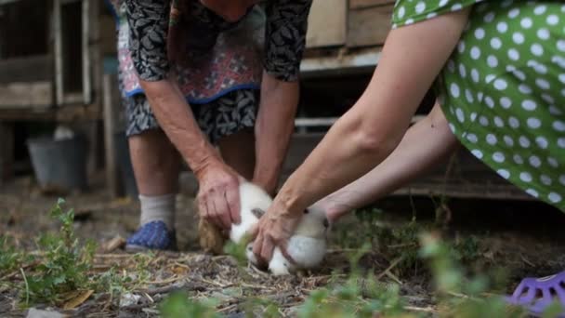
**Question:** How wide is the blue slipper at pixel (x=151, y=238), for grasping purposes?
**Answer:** roughly 0.08 meters

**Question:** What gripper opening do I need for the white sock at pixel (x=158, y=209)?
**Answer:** roughly 0.08 meters

